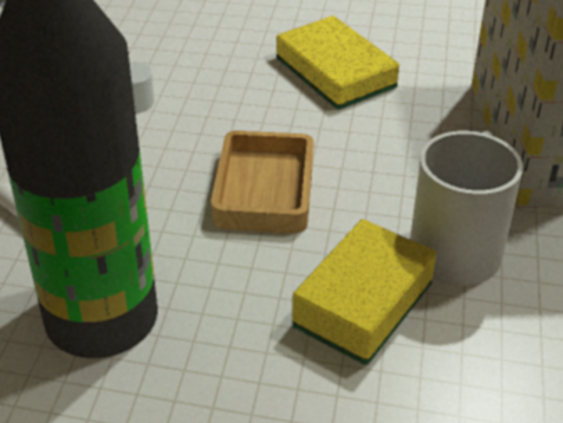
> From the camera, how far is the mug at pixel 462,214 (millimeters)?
About 686 mm
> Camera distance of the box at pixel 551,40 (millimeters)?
About 696 mm
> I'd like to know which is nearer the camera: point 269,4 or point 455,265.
Point 455,265
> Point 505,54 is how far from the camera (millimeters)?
About 811 mm
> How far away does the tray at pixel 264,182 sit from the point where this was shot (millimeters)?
About 818 mm
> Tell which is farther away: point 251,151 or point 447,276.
Point 251,151
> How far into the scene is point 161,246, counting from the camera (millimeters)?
About 762 mm
